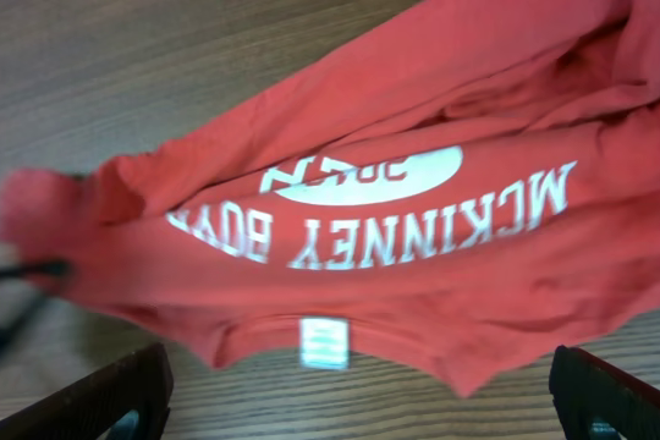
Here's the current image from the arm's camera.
Prompt: What's the depth to the red cloth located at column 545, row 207? Round it.
Response: It's 27cm away.

Prompt: Where does the red cloth sit laterally compared with the fingertips? Round it.
Response: It comes to 12cm to the right.

